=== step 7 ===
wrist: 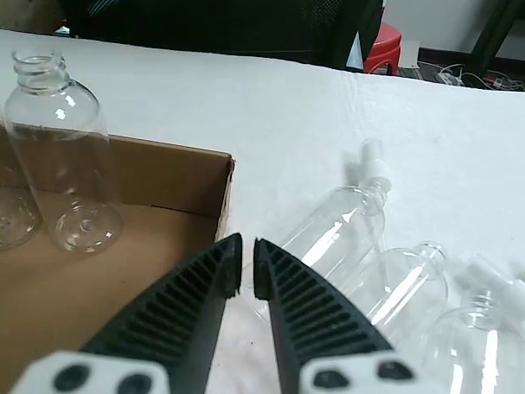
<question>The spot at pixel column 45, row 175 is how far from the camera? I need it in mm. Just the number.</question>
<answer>200</answer>
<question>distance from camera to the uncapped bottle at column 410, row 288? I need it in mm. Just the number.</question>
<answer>246</answer>
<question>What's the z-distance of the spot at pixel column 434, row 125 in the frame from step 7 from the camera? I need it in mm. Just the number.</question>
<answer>386</answer>
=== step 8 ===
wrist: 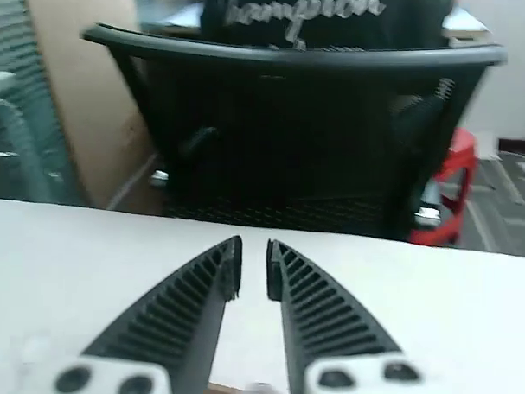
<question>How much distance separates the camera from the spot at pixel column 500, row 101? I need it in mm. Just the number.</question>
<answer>1965</answer>
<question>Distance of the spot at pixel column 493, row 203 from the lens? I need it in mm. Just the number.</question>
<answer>1773</answer>
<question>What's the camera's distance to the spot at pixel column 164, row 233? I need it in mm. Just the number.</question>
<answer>551</answer>
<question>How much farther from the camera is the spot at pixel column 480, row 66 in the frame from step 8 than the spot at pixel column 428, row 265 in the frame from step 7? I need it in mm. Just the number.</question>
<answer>204</answer>
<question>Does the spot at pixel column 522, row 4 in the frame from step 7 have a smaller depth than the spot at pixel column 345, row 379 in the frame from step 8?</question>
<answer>No</answer>
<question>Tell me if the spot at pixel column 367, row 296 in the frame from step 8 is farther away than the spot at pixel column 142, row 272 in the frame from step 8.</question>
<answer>No</answer>
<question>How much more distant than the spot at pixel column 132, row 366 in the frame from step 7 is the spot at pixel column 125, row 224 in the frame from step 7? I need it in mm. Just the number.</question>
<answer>188</answer>
